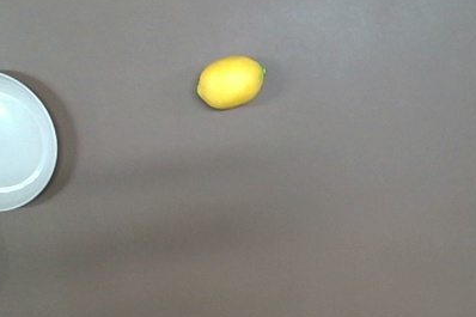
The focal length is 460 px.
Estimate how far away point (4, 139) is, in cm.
65.1
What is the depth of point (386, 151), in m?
0.652
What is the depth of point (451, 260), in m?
0.684
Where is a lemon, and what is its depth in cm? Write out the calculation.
Location: (231, 80)
Edge pixels: (197, 93), (265, 70)
Apparent size = sqrt((265 - 197)^2 + (93 - 70)^2) = 72 px
Actual size: about 9.3 cm
Depth = focal length * actual size / apparent size = 460 * 9.3 / 72 = 59.4 cm
